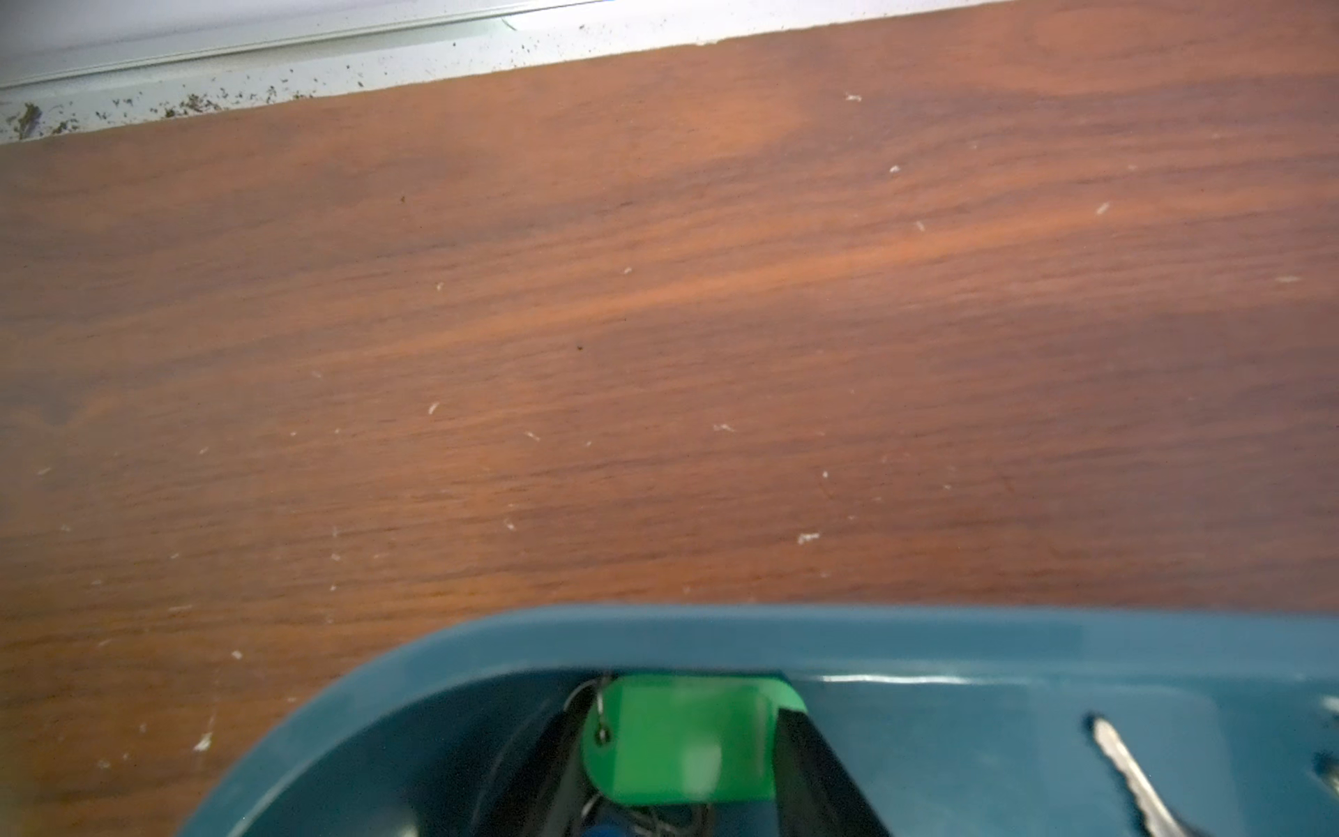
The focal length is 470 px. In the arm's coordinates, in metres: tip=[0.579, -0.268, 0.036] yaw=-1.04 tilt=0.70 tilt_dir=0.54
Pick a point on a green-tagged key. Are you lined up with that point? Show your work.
Green-tagged key: at (681, 740)
Spot straight below the gripper: (671, 718)
Gap right in the picture ≈ 0.003 m
Gap up in the picture ≈ 0.001 m
Picture right, in the arm's axes = (cos(yaw), sin(yaw)) = (cos(-1.04), sin(-1.04)) = (0.506, -0.862)
Picture up, in the arm's axes = (-sin(yaw), cos(yaw)) = (0.862, 0.506)
Move = gap right × picture right + gap up × picture up = 0.003 × (0.506, -0.862) + 0.001 × (0.862, 0.506) = (0.002, -0.002) m
Target = tip + move = (0.579, -0.268) + (0.002, -0.002) = (0.581, -0.270) m
Length of the move = √(0.002² + (-0.002)²) = 0.003 m
Lined up (within 0.02 m)? 0.003 < 0.02, so yes
